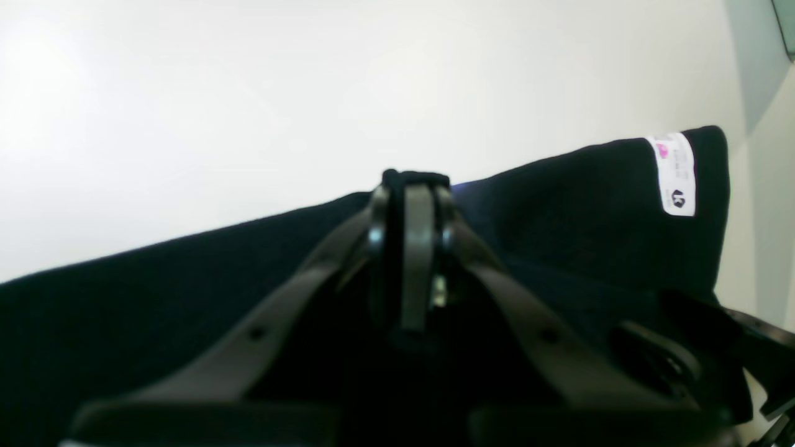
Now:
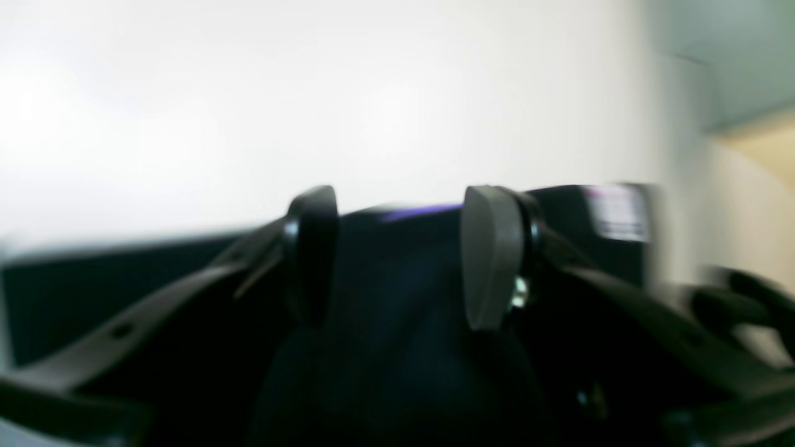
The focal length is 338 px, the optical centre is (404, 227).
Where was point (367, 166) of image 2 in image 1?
[256, 140]
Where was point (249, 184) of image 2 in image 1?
[67, 194]
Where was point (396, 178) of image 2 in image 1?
[305, 151]
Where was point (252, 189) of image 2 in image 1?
[73, 201]
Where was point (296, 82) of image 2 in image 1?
[122, 22]
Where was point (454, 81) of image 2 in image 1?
out of view
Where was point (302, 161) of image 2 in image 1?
[147, 147]
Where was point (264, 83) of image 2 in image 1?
[69, 32]
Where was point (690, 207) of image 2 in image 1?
[758, 133]
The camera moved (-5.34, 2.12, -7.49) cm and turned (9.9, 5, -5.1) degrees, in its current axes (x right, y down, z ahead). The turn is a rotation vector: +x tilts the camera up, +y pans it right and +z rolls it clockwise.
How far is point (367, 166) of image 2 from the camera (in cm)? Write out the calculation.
Same point in image 1: (256, 140)
Lens distortion: small
Without the rotation = (256, 140) rotated by (-9.9, -5, 5.1) degrees = (231, 184)
Disparity in x = 231 - 367 = -136 px
Pixels from centre = 231 - 404 = -173 px
Depth = (focal length * move right - pixels from centre * move ahead) / disparity = (338 * (-5.34) - (-173) * (-7.49)) / (-136) = (-1804.92 - 1295.77) / (-136) = -3100.69 / (-136) = 22.8 cm
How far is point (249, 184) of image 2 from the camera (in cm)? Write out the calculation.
Same point in image 1: (67, 194)
Lens distortion: small
Without the rotation = (67, 194) rotated by (-9.9, -5, 5.1) degrees = (9, 218)
Disparity in x = 9 - 249 = -240 px
Pixels from centre = 9 - 404 = -395 px
Depth = (focal length * move right - pixels from centre * move ahead) / disparity = (338 * (-5.34) - (-395) * (-7.49)) / (-240) = (-1804.92 - 2958.55) / (-240) = -4763.47 / (-240) = 19.8 cm
